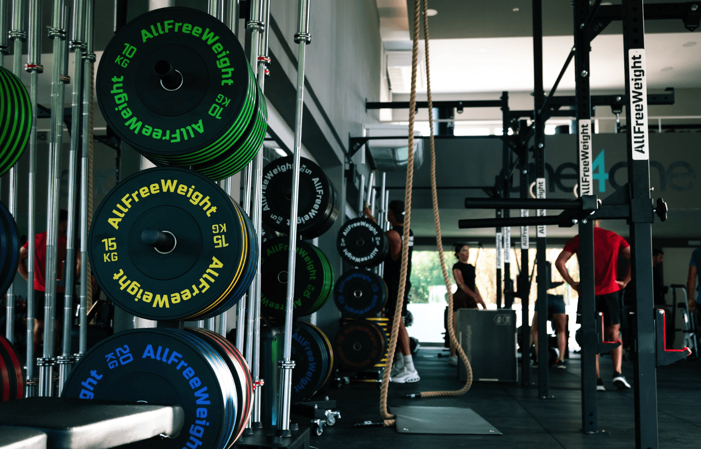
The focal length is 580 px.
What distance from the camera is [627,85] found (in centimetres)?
190

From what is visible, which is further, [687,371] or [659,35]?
[659,35]

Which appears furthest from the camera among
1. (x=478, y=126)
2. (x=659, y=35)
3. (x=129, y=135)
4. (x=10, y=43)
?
(x=478, y=126)

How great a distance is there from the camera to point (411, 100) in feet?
6.16

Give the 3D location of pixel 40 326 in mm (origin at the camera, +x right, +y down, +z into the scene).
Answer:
(-2102, 694, 3965)

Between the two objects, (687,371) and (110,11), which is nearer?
(110,11)

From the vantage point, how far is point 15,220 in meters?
1.56

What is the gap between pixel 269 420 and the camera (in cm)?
218

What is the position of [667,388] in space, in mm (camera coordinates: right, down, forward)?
(2374, 1223, 4367)

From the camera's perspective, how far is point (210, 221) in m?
1.41

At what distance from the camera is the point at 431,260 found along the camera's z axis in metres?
11.1

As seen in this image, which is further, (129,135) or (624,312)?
(624,312)

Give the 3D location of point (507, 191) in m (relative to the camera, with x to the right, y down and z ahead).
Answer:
(1.43, -0.30, 5.32)

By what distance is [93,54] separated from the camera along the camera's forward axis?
1.84 metres

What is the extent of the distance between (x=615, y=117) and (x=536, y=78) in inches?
207

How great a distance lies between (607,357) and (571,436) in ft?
18.0

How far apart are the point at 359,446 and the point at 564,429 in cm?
101

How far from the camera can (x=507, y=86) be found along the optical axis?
463 inches

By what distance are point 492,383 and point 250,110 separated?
355 centimetres

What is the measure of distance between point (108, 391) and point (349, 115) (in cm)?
449

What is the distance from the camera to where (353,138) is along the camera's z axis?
216 inches

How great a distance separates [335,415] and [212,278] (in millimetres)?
1549

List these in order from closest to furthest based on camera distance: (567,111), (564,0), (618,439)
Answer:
(618,439), (567,111), (564,0)
